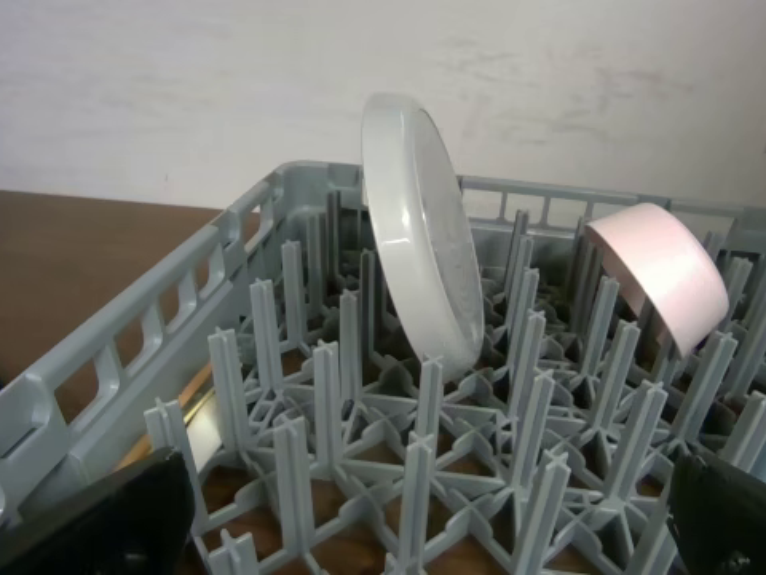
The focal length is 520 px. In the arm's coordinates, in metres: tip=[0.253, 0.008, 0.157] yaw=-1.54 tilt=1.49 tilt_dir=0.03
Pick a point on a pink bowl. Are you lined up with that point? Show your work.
Pink bowl: at (663, 269)
Spot straight below the gripper: below the picture
Error right in the picture ≈ 0.149 m
Error up in the picture ≈ 0.230 m
Picture right, in the arm's axes = (cos(yaw), sin(yaw)) = (cos(-1.54), sin(-1.54)) = (0.031, -1.000)
Picture up, in the arm's axes = (-sin(yaw), cos(yaw)) = (1.000, 0.031)
Move = error right × picture right + error up × picture up = 0.149 × (0.031, -1.000) + 0.230 × (1.000, 0.031) = (0.235, -0.142) m
New position = tip + move = (0.253, 0.008) + (0.235, -0.142) = (0.488, -0.134) m
Length of the move = √(0.235² + (-0.142)²) = 0.275 m
Lined up (within 0.02 m)? 0.275 ≥ 0.02, so no
